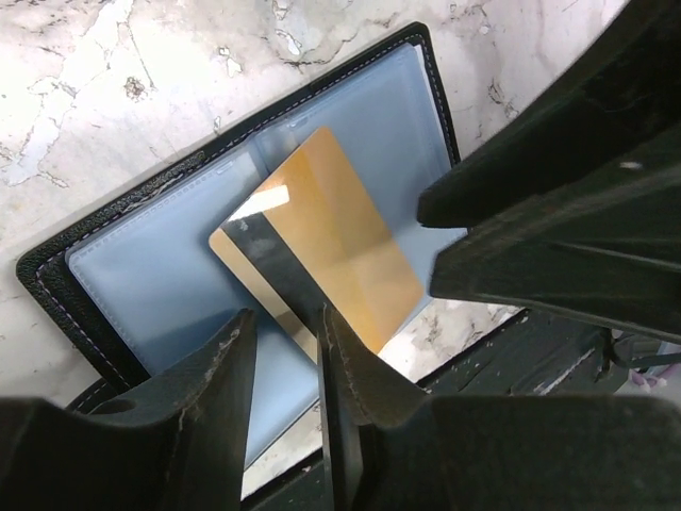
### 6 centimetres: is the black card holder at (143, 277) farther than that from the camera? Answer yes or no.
Yes

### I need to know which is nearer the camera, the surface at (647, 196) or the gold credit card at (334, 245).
The surface at (647, 196) is closest.

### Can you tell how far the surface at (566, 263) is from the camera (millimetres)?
About 134 millimetres.

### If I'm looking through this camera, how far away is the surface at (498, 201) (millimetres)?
The camera is 161 millimetres from the surface at (498, 201).

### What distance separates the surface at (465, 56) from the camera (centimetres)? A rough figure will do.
It's roughly 20 centimetres from the lens.

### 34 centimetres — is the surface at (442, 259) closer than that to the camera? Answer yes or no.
Yes

